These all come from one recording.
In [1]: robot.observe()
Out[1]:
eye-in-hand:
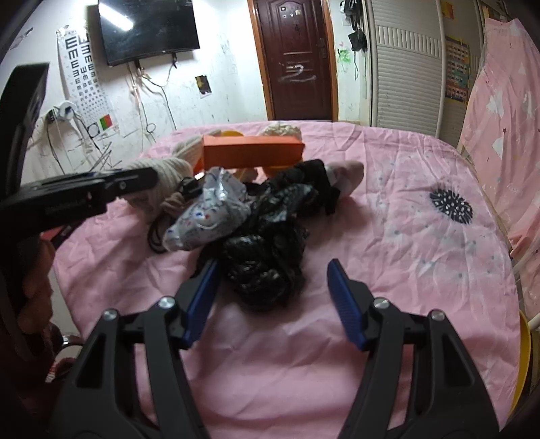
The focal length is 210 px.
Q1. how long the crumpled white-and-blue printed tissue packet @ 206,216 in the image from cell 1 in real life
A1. 54 millimetres

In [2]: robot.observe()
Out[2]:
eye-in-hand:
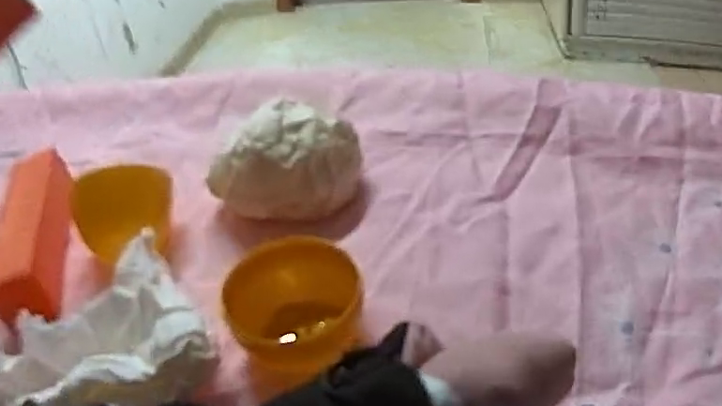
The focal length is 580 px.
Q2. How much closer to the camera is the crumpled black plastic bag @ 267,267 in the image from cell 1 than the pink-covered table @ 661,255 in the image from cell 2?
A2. 73 millimetres

